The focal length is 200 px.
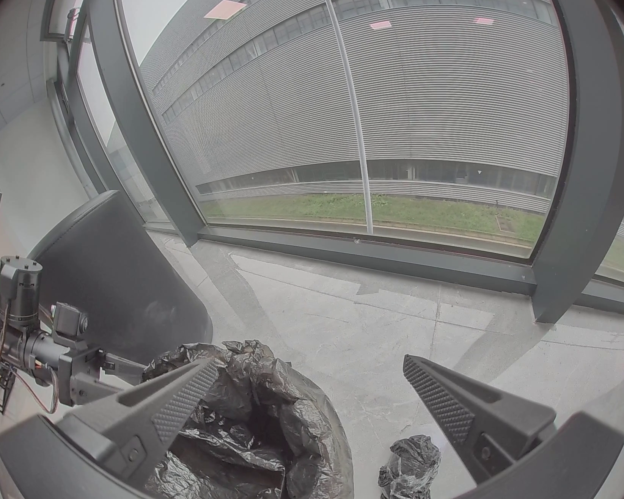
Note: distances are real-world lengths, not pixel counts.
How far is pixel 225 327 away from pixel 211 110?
710mm

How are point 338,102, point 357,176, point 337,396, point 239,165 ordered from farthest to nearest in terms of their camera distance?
point 239,165
point 357,176
point 338,102
point 337,396

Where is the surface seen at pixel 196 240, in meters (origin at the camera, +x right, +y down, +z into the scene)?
(-0.654, -0.056, 1.013)

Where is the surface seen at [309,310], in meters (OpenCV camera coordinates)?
(-0.006, 0.160, 0.498)

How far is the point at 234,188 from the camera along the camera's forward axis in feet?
2.439

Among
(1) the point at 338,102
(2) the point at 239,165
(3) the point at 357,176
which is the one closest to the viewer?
(1) the point at 338,102

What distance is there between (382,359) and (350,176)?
444mm

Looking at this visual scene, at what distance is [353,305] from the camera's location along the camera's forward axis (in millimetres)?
480

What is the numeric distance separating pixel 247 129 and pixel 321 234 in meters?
0.420

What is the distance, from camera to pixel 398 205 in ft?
1.601

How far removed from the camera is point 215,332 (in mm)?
504

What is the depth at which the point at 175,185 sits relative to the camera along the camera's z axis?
85.6cm

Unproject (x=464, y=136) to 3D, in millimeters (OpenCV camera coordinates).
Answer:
(312, -235, 311)

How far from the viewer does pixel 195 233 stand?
3.280 ft

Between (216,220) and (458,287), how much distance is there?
1050 millimetres

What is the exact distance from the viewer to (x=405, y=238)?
1.768 ft

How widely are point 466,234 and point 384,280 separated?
9.94 inches

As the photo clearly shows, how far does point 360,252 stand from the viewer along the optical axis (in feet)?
1.838

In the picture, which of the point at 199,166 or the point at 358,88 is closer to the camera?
the point at 358,88

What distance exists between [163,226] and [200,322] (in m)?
1.326

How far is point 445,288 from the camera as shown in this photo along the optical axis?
17.30 inches

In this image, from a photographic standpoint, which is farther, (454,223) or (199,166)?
(199,166)

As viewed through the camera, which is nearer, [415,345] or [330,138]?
[415,345]
